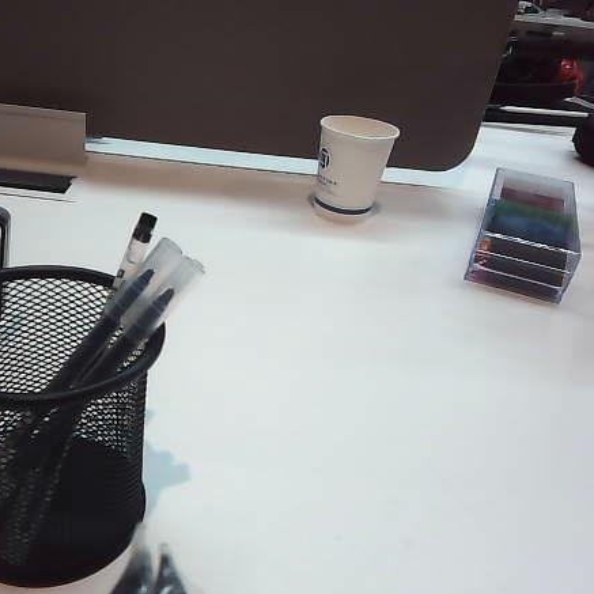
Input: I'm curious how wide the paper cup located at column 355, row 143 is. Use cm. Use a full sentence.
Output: Edge to edge, the paper cup located at column 355, row 143 spans 5.9 cm.
